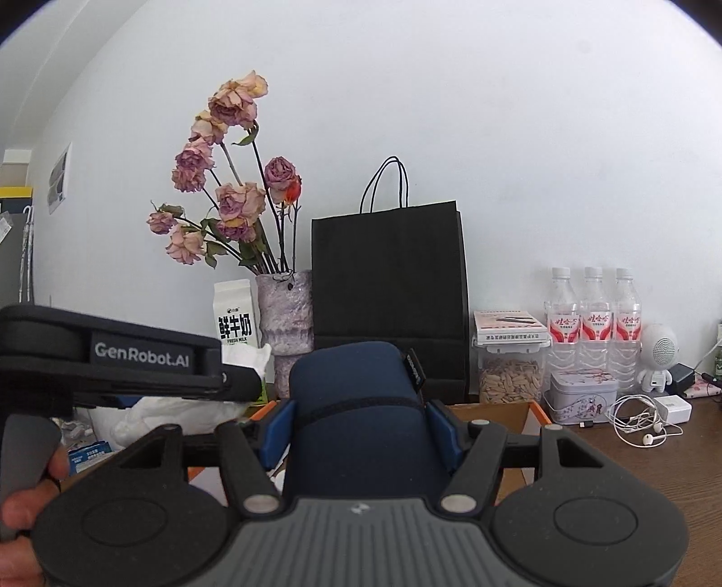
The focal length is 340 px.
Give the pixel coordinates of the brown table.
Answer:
(654, 456)

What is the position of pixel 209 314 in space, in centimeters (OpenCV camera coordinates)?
(-40.0, -3.2, 82.1)

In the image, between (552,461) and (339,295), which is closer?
(552,461)

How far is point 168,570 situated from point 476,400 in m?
0.52

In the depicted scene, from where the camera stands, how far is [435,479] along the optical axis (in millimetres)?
95

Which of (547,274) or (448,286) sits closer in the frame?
(448,286)

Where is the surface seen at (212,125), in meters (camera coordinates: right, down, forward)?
(-0.263, -0.354, 0.473)

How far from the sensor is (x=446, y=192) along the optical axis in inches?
22.12

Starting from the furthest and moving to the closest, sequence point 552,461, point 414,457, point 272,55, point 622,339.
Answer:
point 272,55, point 622,339, point 414,457, point 552,461

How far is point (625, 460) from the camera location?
0.29 metres

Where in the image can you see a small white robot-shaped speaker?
[659, 357]

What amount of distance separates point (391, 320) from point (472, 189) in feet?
0.93

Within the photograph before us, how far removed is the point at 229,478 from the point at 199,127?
0.61 metres

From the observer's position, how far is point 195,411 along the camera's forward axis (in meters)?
0.16

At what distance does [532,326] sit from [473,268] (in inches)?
7.47

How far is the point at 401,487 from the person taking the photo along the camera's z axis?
0.299ft

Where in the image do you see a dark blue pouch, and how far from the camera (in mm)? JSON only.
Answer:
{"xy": [357, 407], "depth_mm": 114}

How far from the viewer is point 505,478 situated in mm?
321

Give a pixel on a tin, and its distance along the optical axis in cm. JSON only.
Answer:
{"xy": [582, 398], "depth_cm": 40.3}

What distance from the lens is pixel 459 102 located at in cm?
51.7

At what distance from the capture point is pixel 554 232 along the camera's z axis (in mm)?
502
